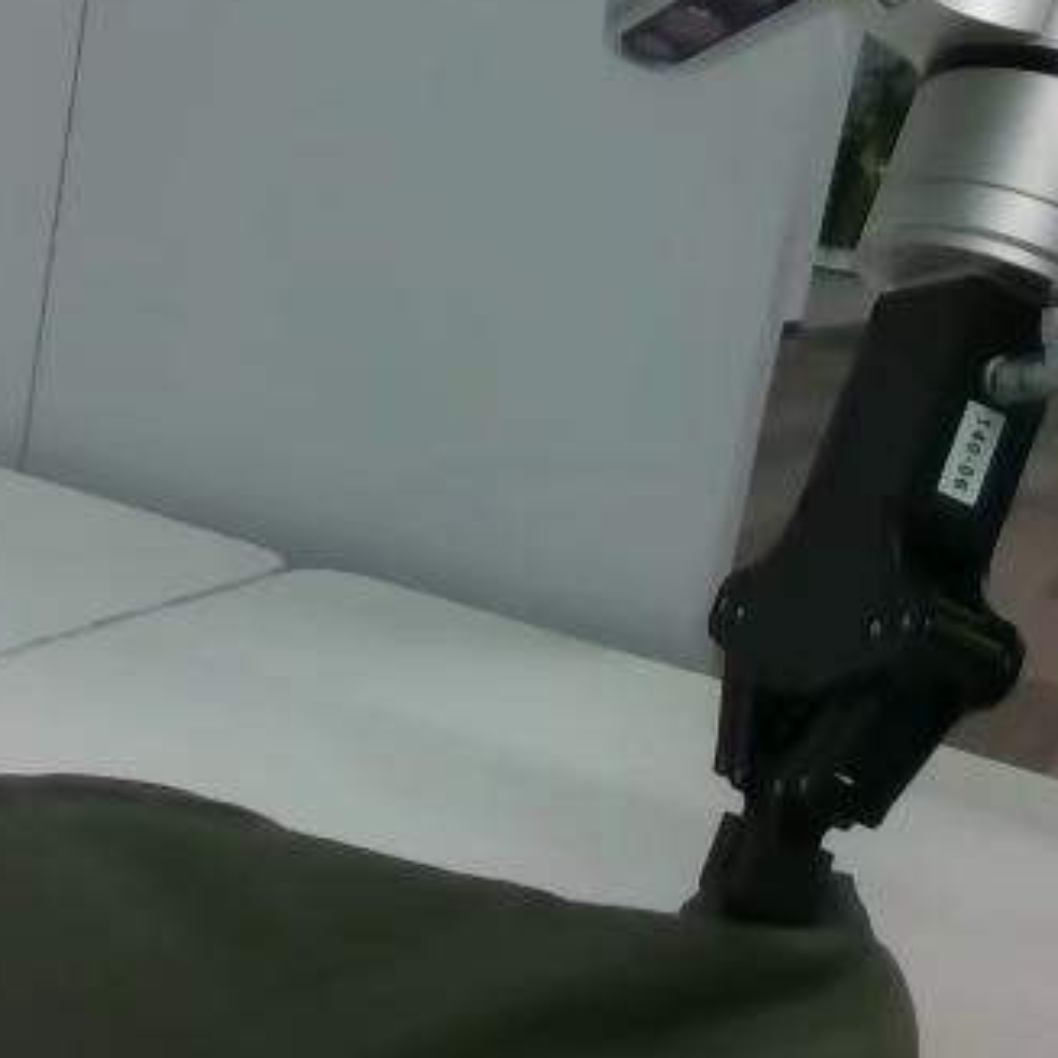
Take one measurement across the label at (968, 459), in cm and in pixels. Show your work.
Actual size: about 2.4 cm
Edge pixels: (954, 501), (987, 409)
Apparent size = sqrt((987 - 954)^2 + (501 - 409)^2) = 98 px
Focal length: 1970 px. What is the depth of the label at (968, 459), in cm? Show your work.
Distance from the camera = focal length * actual size / apparent size = 1970 * 2.4 / 98 = 48.2 cm
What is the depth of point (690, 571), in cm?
93.2
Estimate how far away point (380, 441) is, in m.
0.998
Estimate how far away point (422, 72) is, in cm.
96.8
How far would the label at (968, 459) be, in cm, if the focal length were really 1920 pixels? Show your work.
Distance from the camera = focal length * actual size / apparent size = 1920 * 2.4 / 98 = 47.0 cm
